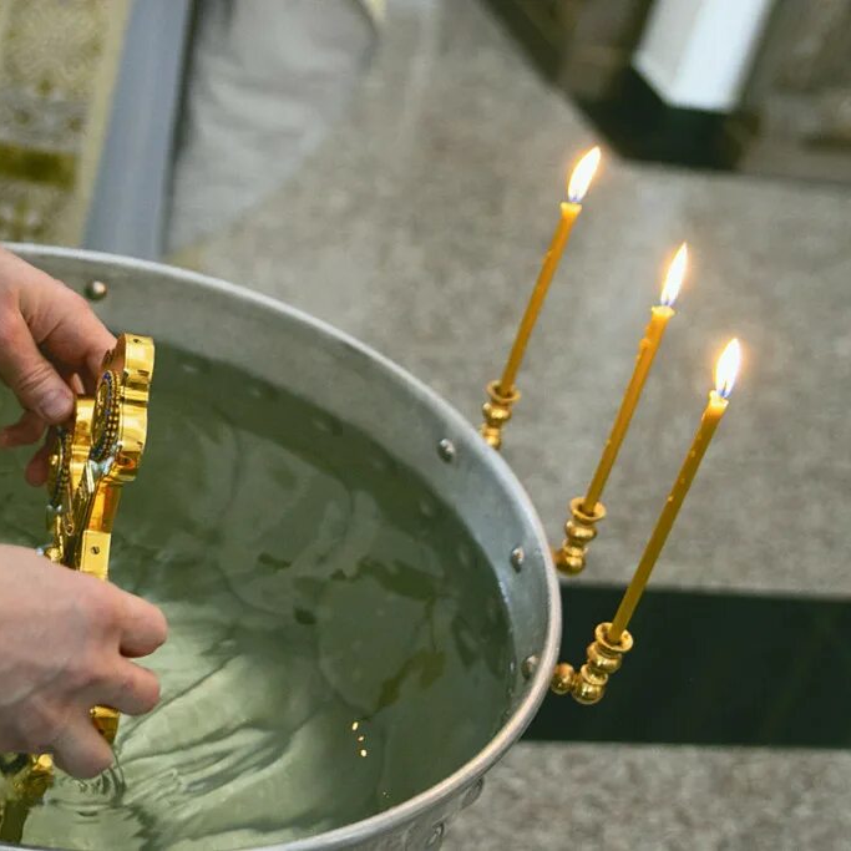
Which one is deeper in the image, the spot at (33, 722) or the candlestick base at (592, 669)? candlestick base at (592, 669)
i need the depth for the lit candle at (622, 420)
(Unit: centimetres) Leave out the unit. 119.3
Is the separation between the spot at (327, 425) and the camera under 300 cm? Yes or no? yes
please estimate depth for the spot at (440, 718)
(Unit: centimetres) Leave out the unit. 115.8
